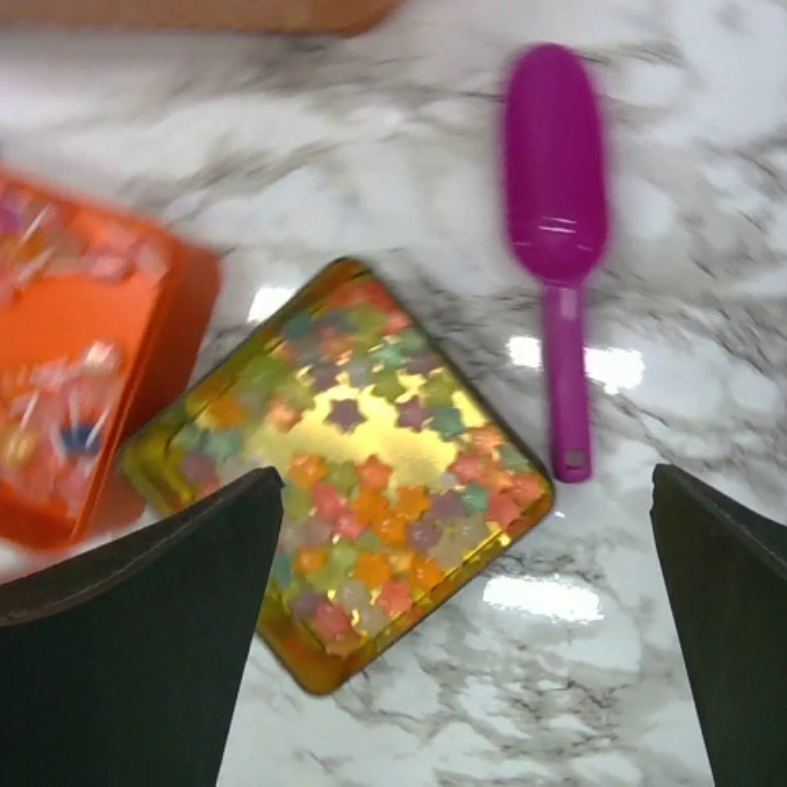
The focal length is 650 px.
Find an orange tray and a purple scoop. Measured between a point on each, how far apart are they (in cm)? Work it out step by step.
Orange tray: pixel (151, 315), depth ≈ 32.6 cm
Purple scoop: pixel (553, 115), depth ≈ 32.7 cm
Offset across the image ≈ 22.9 cm
Depth offset = 32.7 - 32.6 = 0.1 cm
Total distance = √(offset across the image² + depth offset²) = √(22.9² + 0.1²) = 22.9 cm
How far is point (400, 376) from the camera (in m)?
0.372
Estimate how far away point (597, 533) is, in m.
0.380
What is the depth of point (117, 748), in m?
0.084
